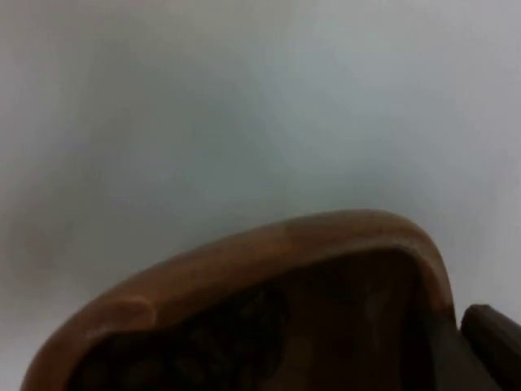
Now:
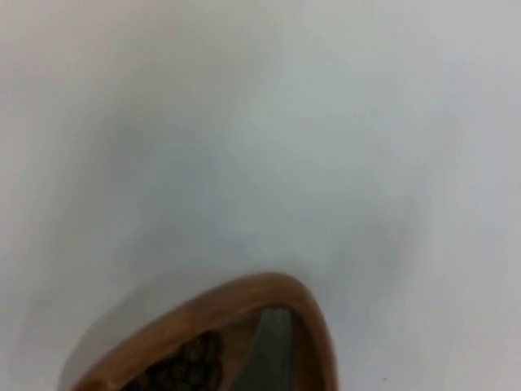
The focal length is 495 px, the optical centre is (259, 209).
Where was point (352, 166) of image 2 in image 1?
[408, 66]
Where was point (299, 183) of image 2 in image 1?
[342, 84]
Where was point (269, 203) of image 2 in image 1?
[303, 108]
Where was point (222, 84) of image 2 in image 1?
out of view
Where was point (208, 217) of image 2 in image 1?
[226, 123]
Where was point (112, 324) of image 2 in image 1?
[100, 257]
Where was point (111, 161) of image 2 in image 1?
[95, 36]
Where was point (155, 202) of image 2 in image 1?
[157, 97]
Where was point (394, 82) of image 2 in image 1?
out of view
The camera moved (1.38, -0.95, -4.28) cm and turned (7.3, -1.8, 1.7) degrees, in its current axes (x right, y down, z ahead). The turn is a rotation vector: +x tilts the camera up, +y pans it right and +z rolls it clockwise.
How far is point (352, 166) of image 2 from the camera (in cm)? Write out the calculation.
Same point in image 1: (408, 66)
Lens distortion: small
With the camera's turn undone = (408, 66) rotated by (-7.3, 1.8, -1.7) degrees = (417, 127)
Disparity in x = 417 - 352 = 65 px
Pixels from centre = 417 - 259 = 158 px
Depth = (focal length * move right - pixels from centre * move ahead) / disparity = (495 * 1.38 - 158 * (-4.28)) / 65 = (683.1 - (-676.24)) / 65 = 1359.34 / 65 = 20.9 cm
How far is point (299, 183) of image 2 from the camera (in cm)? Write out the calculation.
Same point in image 1: (342, 84)
Lens distortion: small
With the camera's turn undone = (342, 84) rotated by (-7.3, 1.8, -1.7) degrees = (353, 146)
Disparity in x = 353 - 299 = 54 px
Pixels from centre = 353 - 259 = 94 px
Depth = (focal length * move right - pixels from centre * move ahead) / disparity = (495 * 1.38 - 94 * (-4.28)) / 54 = (683.1 - (-402.32)) / 54 = 1085.42 / 54 = 20.1 cm
